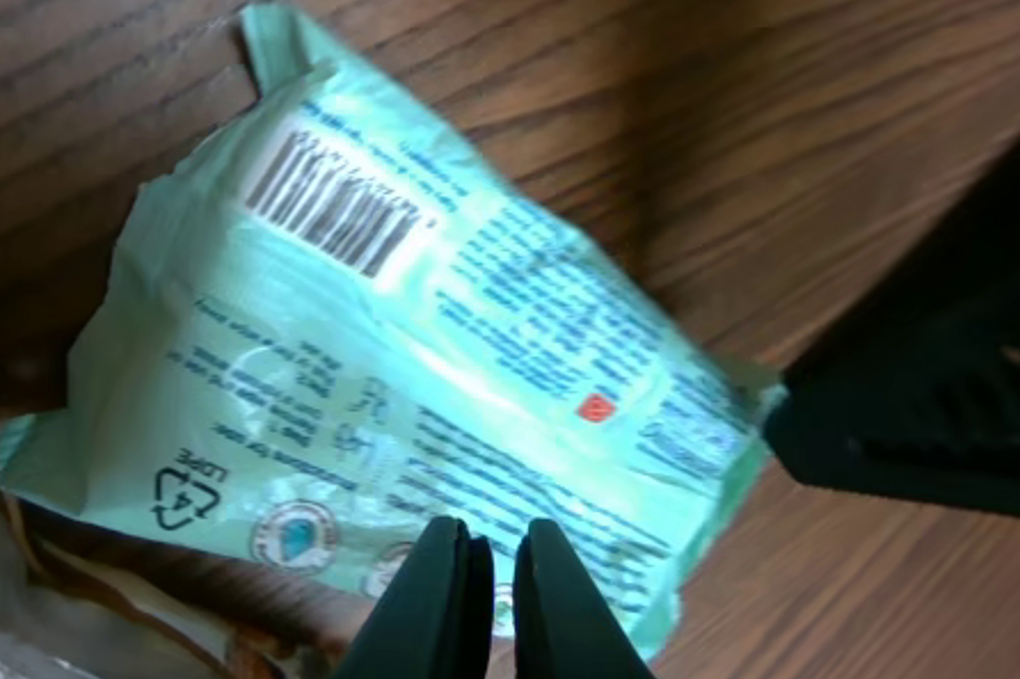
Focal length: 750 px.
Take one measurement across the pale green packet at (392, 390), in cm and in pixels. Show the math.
True size ≈ 12.1 cm
Endpoints: (124, 233), (692, 567)
Size in the image = sqrt((692 - 124)^2 + (567 - 233)^2) = 659 px
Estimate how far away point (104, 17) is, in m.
0.111
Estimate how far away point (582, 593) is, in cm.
7.5
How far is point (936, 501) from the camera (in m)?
0.117
